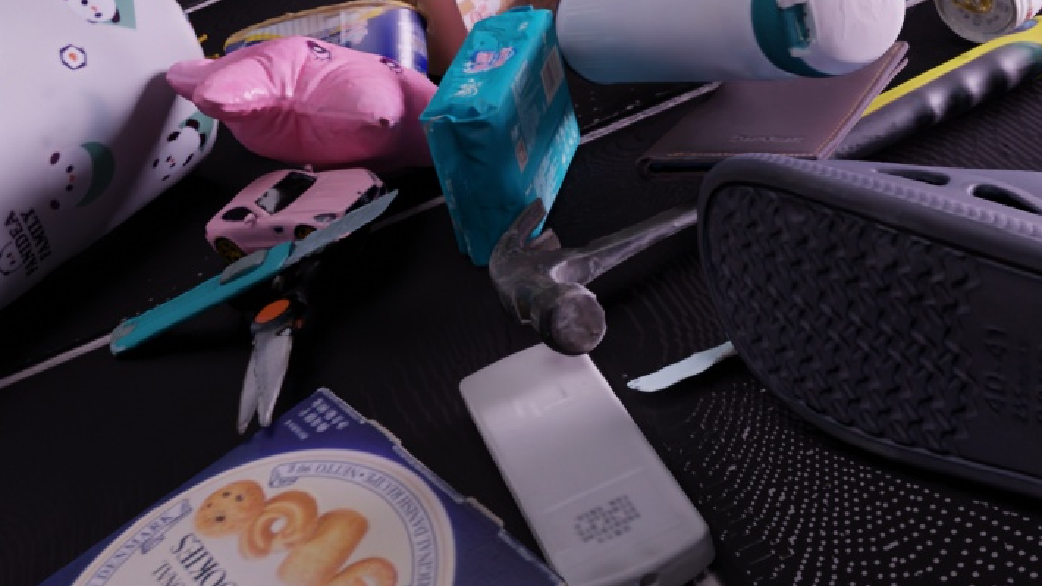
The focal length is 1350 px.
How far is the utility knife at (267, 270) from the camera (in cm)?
69.7
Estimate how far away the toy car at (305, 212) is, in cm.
73.0
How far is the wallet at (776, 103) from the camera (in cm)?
66.0
